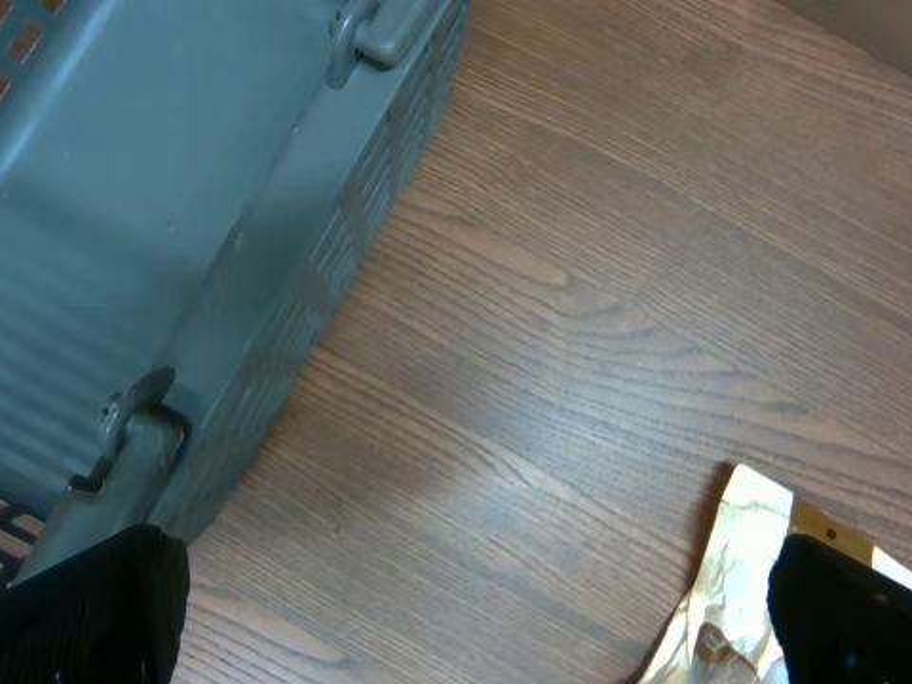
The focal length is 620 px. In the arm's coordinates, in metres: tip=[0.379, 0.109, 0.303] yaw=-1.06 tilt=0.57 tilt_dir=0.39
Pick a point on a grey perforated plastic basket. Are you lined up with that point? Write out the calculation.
Grey perforated plastic basket: at (139, 154)
Where the gripper would land: (434, 446)
Error right in the picture ≈ -0.197 m
Error up in the picture ≈ 0.187 m
Picture right, in the arm's axes = (cos(yaw), sin(yaw)) = (cos(-1.06), sin(-1.06)) = (0.489, -0.872)
Picture up, in the arm's axes = (-sin(yaw), cos(yaw)) = (0.872, 0.489)
Move = error right · picture right + error up · picture up = -0.197 · (0.489, -0.872) + 0.187 · (0.872, 0.489) = (0.067, 0.263) m
Target = tip + move = (0.379, 0.109) + (0.067, 0.263) = (0.446, 0.372) m
Length of the move = √(0.067² + 0.263²) = 0.271 m
Lined up (within 0.02 m)? 0.271 ≥ 0.02, so no
